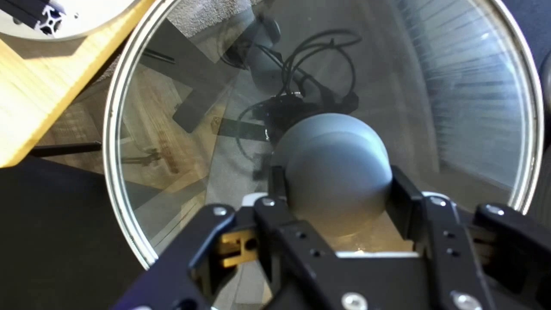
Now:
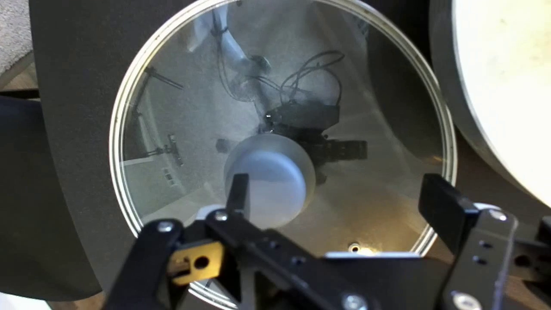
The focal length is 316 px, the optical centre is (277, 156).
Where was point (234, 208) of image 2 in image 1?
on the gripper
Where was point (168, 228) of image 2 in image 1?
on the gripper
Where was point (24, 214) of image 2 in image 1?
[56, 284]
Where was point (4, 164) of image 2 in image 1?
[51, 231]
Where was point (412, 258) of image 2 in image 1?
on the gripper
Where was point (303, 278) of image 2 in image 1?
on the gripper
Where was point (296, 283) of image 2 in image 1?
on the gripper
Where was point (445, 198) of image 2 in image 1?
on the gripper
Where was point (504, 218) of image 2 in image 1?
on the gripper
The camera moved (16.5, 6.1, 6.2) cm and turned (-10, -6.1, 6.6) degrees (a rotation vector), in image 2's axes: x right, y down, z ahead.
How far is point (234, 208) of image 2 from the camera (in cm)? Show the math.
In image 1: it moves with the camera, so can't triangulate
Depth ≈ 12.5 cm
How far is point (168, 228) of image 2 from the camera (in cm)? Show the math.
In image 1: it moves with the camera, so can't triangulate
Depth ≈ 10.7 cm
